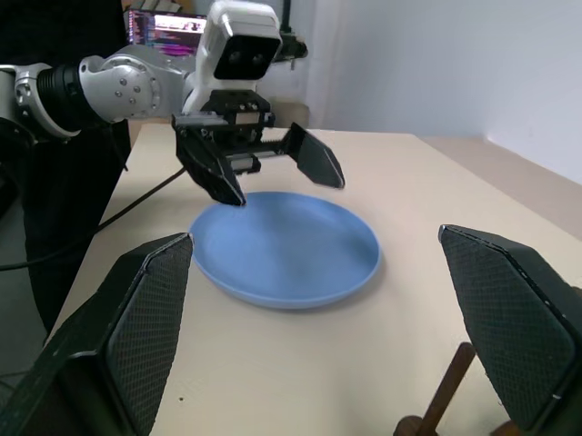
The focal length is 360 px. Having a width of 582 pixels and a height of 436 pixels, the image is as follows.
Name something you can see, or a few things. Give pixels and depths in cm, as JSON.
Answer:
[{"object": "blue plate", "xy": [286, 249], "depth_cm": 36.2}]

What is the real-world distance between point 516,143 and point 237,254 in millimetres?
728

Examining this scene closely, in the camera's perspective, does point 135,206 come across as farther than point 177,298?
Yes

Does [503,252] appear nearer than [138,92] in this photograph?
Yes

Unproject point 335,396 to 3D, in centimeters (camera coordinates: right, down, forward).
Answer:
(3.2, 11.7, 23.1)

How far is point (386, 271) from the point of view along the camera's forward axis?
353 mm

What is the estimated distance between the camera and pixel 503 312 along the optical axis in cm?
7.4

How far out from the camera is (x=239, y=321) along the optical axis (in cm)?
27.6

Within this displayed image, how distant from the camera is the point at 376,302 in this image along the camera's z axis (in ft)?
1.02

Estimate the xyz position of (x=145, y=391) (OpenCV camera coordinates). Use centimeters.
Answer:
(-2.7, 3.4, 6.8)

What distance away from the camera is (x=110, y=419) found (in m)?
0.06

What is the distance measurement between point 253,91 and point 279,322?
0.18 m

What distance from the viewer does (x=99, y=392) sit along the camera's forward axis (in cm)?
5.8

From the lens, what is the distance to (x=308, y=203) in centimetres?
42.4

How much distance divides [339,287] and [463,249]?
8.89 inches

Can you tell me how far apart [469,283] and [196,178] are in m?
0.20

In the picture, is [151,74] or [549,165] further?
[549,165]

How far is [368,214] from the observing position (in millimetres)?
459
